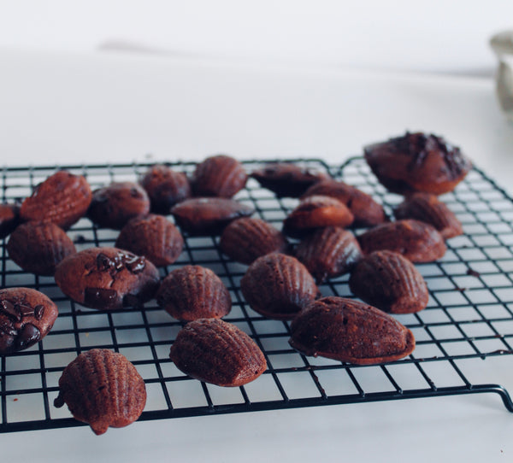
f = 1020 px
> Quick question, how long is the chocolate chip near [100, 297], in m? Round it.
around 0.02 m
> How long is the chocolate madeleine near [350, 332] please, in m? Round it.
around 0.07 m
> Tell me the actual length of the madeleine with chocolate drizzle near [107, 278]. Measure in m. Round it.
around 0.06 m
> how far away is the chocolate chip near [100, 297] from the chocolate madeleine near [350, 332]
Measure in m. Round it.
around 0.15 m
